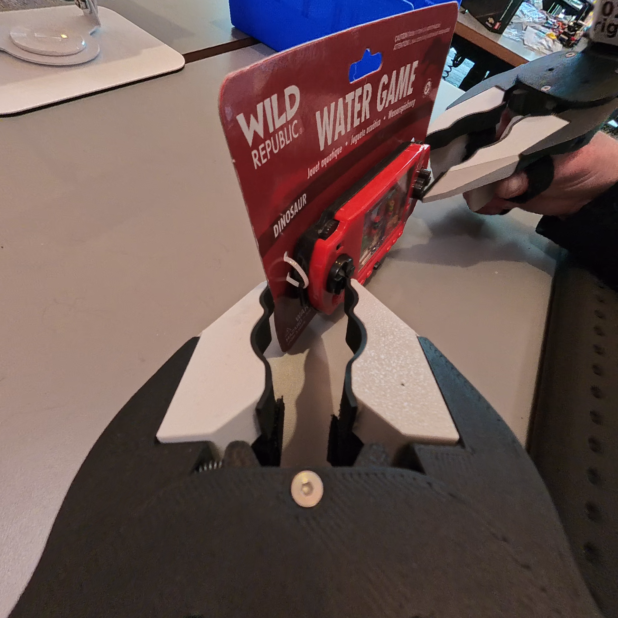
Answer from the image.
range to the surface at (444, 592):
0.038m
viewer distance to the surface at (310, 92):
0.094m
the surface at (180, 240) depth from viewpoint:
0.206m
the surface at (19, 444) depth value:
0.131m
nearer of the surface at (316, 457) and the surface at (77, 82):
the surface at (316, 457)
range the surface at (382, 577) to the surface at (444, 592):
0.009m
